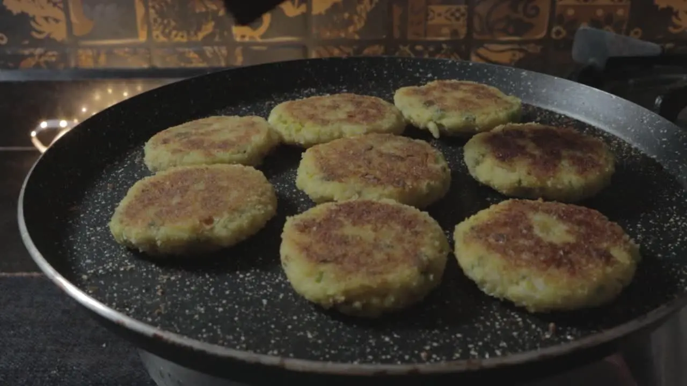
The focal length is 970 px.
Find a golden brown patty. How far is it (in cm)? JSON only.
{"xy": [546, 254], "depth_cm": 39.0}
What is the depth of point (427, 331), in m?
0.378
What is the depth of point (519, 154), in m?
0.456
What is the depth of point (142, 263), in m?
0.413
